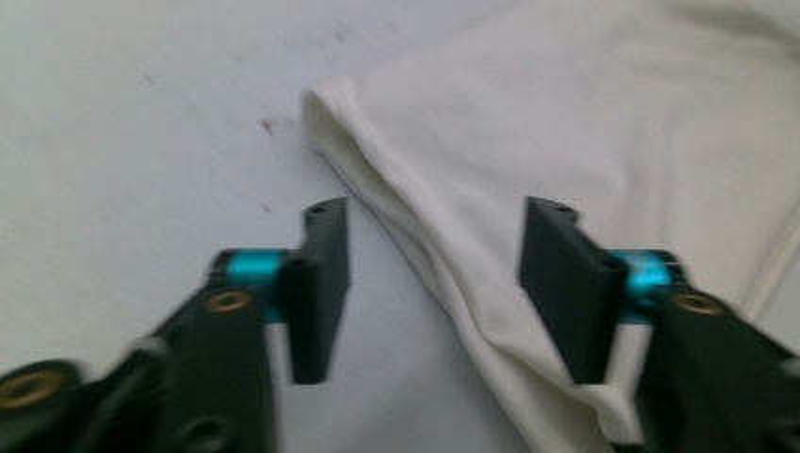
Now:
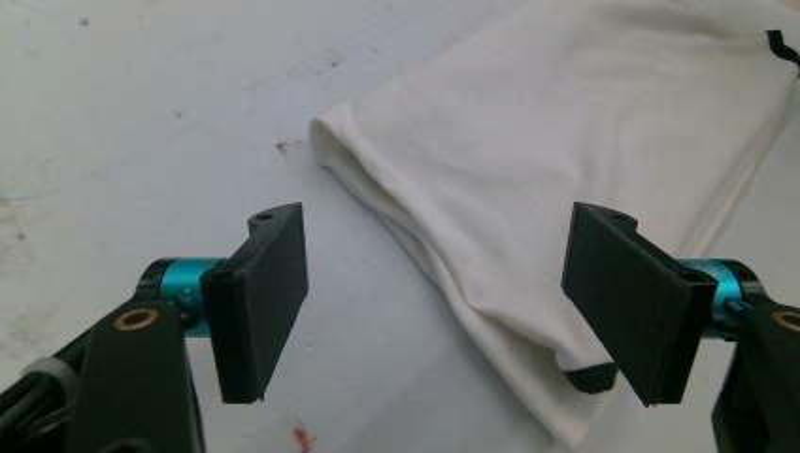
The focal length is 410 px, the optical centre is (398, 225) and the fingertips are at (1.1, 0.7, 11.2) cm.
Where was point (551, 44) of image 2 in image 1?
[592, 33]
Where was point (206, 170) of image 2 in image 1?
[173, 146]
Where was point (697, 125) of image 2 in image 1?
[760, 136]
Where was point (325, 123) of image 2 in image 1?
[321, 99]
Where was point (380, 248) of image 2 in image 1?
[375, 254]
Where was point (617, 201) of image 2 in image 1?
[670, 216]
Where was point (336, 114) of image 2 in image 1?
[336, 89]
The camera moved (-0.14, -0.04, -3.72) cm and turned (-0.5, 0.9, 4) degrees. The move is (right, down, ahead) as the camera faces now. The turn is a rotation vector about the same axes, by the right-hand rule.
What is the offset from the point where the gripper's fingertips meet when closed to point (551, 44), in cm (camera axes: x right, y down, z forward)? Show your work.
In image 1: (592, 33)
Lens distortion: small
Corrected for the turn = (592, 33) rotated by (0.5, -0.9, -4) degrees = (571, 17)
Shift in y = 17 - 44 = -27 px
Pixels from centre = 17 - 225 = -208 px
Depth = (focal length * move down - pixels from centre * move ahead) / shift = (410 * (-0.04) - (-208) * (-3.72)) / (-27) = (-16.4 - 773.76) / (-27) = -790.16 / (-27) = 29.3 cm
Right of the camera: about 11.1 cm
Down from the camera: about -13.1 cm
Offset = (right, down, depth) - fingertips = (11.1, -13.1, 29.3) - (1.1, 0.7, 11.2) = (10.0, -13.8, 18.1) cm
Between the fingers? no
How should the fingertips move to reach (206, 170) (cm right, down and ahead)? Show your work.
In image 1: (173, 146)
Lens distortion: small
Corrected for the turn = (173, 146) rotated by (0.5, -0.9, -4) degrees = (159, 158)
Shift in x = 159 - 206 = -47 px
Pixels from centre = 159 - 398 = -239 px
Depth = (focal length * move right - pixels from centre * move ahead) / shift = (410 * (-0.14) - (-239) * (-3.72)) / (-47) = (-57.4 - 889.08) / (-47) = -946.48 / (-47) = 20.1 cm
Right of the camera = (x - centre x) * depth / focal length = (206 - 398) * 20.1 / 410 = -9.4 cm
Down from the camera = (y - centre y) * depth / focal length = (170 - 225) * 20.1 / 410 = -2.7 cm
Offset = (right, down, depth) - fingertips = (-9.4, -2.7, 20.1) - (1.1, 0.7, 11.2) = (-10.5, -3.4, 8.9) cm
Between the fingers? no
